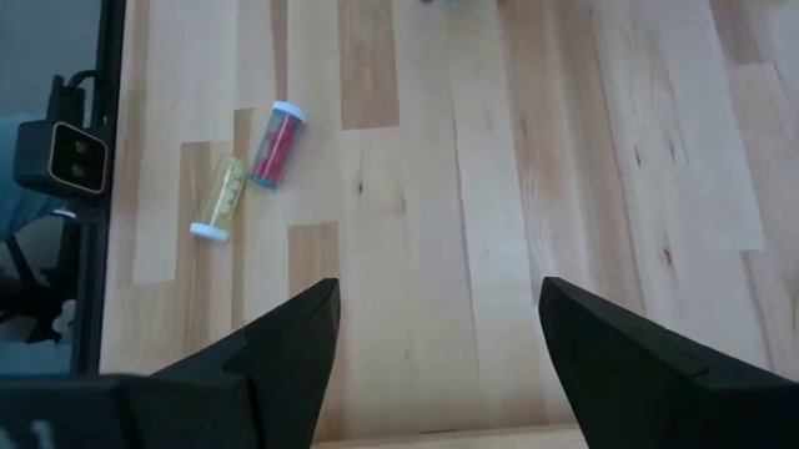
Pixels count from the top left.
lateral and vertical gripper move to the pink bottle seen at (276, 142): 107 mm left; 9 mm up.
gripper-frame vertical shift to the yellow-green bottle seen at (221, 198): 30 mm down.
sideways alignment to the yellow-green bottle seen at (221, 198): 148 mm left.
